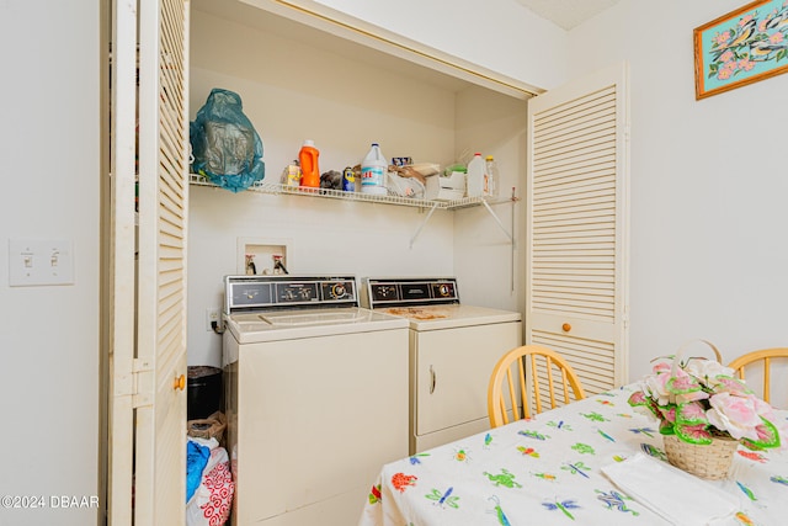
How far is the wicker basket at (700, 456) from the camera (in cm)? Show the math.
Opposite edges: (662, 446), (737, 449)
Actual span ≈ 17.1 cm
Span in pixels = √((737 - 662)² + (449 - 446)²) = 75 px
Focal length ≈ 370 px
Depth = focal length × actual span / span in pixels = 370 × 17.1 / 75 = 84.4 cm
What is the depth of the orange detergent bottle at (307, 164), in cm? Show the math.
Opposite edges: (308, 140), (309, 188)
Actual span ≈ 28.2 cm
Span in pixels = √((309 - 308)² + (188 - 140)²) = 48 px
Depth = focal length × actual span / span in pixels = 370 × 28.2 / 48 = 217.4 cm
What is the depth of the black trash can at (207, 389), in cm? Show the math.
Opposite edges: (205, 365), (205, 418)
Actual span ≈ 26.4 cm
Span in pixels = 418 - 365 = 53 px
Depth = focal length × actual span / span in pixels = 370 × 26.4 / 53 = 184.3 cm
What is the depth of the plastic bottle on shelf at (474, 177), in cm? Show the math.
Opposite edges: (476, 152), (475, 197)
Actual span ≈ 29.5 cm
Span in pixels = √((476 - 475)² + (197 - 152)²) = 45 px
Depth = focal length × actual span / span in pixels = 370 × 29.5 / 45 = 242.6 cm
